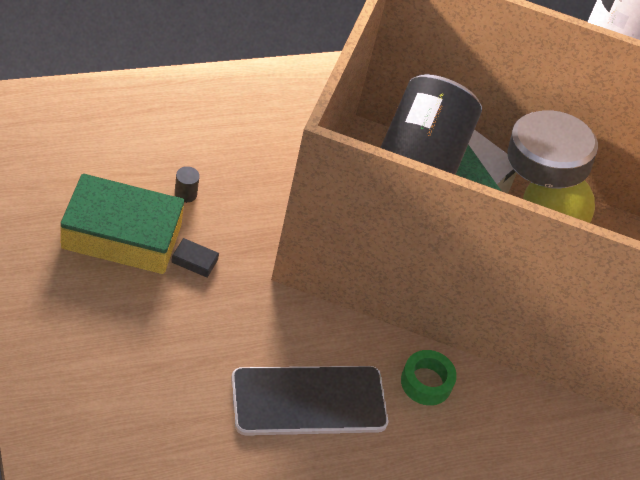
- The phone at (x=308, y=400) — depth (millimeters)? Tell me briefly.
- Approximately 1121 mm.
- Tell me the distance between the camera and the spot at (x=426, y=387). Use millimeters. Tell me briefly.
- That's 1137 mm.
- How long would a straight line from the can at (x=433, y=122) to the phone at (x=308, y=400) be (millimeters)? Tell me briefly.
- Just about 278 mm.
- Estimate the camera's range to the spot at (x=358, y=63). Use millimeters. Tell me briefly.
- The camera is 1189 mm from the spot at (x=358, y=63).
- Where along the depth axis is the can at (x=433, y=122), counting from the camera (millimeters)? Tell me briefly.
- 1108 mm or so.
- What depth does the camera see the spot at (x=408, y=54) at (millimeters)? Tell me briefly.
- Its depth is about 1272 mm.
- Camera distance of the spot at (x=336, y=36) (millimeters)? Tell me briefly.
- Maybe 2582 mm.
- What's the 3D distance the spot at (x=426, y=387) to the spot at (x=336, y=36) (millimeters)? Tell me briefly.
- Just about 1553 mm.
